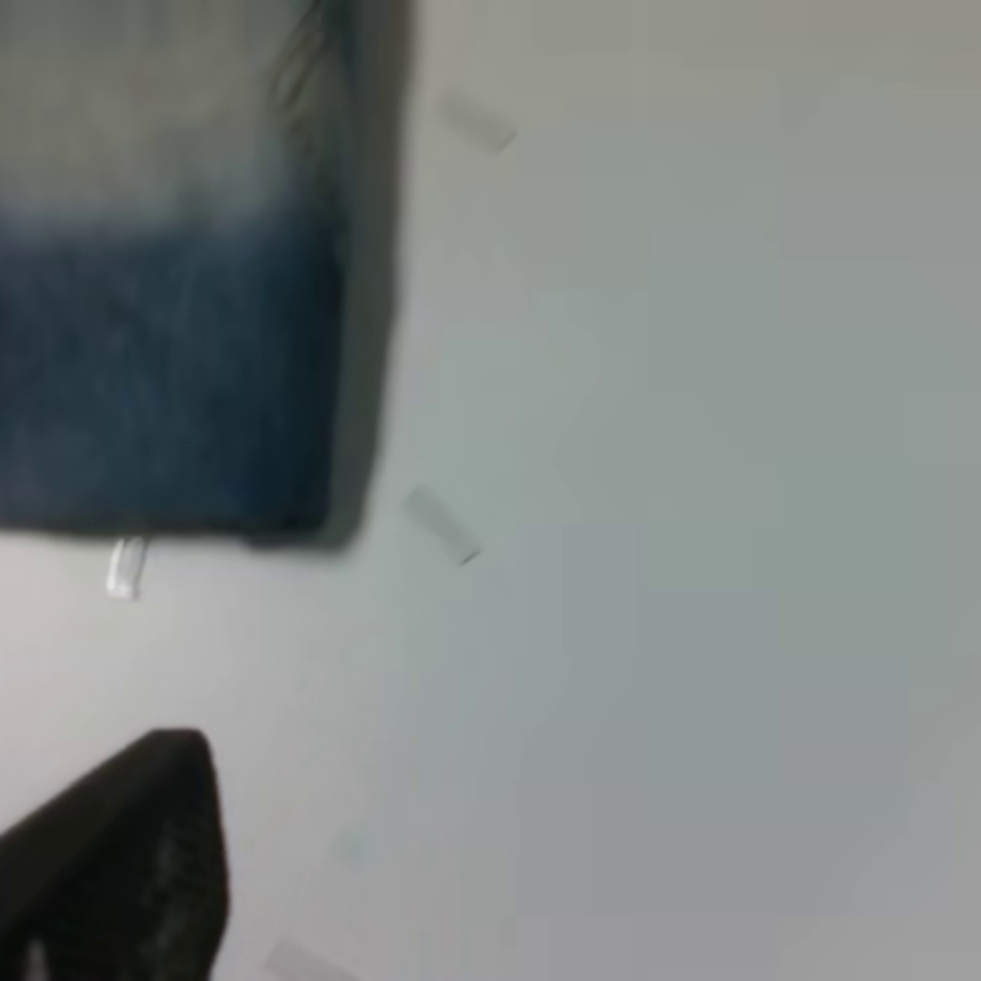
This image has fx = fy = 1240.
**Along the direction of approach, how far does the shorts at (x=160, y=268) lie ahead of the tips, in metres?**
0.280 metres

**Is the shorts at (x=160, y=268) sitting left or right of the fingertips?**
left

